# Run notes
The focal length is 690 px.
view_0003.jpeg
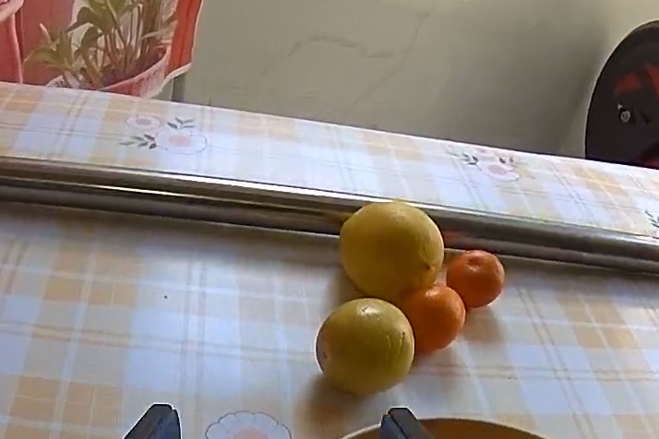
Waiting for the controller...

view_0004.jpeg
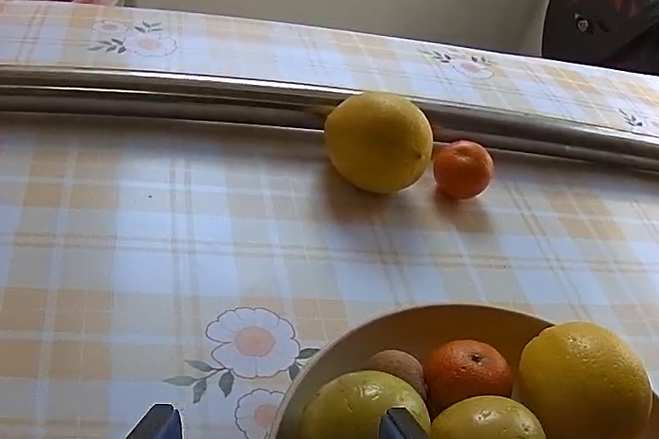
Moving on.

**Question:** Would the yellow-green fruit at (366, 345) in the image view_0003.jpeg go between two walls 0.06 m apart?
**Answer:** yes

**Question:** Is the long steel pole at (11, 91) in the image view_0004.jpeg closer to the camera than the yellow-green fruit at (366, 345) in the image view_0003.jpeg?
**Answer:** no

